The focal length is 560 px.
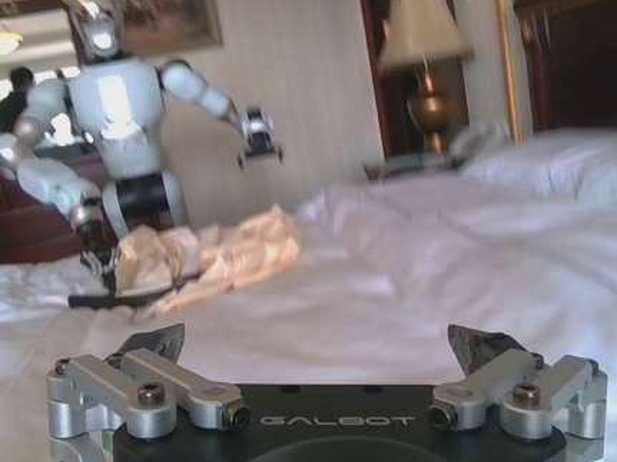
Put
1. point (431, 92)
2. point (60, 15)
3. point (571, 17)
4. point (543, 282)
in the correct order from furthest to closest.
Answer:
point (60, 15), point (431, 92), point (571, 17), point (543, 282)

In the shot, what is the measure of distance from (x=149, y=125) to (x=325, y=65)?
7.050 ft

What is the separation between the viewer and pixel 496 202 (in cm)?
115.7

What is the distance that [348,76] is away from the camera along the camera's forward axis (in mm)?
3779

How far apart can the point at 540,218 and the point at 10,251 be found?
114.69 inches

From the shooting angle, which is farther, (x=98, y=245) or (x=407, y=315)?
(x=98, y=245)

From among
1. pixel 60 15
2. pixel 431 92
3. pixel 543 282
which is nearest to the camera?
pixel 543 282

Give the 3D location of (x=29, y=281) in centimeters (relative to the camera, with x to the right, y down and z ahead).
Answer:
(-76.4, 13.8, 151.4)

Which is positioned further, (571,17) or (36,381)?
(571,17)

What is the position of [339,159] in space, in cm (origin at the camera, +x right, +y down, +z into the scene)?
(21.5, -49.4, 386.9)

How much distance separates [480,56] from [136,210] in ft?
5.417

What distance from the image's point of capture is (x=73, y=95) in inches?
69.72

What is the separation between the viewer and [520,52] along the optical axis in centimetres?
223.0

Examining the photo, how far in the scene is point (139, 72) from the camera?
5.875 feet

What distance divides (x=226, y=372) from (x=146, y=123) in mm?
1254

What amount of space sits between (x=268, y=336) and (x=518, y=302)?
366mm

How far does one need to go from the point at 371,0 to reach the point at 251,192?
1.486 m

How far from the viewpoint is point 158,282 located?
1233 millimetres

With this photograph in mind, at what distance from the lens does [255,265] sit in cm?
122.7

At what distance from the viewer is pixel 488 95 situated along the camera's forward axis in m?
2.524

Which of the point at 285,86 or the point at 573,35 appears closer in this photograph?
the point at 573,35

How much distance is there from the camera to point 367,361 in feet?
2.404

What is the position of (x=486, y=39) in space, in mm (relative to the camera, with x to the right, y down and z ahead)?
(775, -839, 2436)
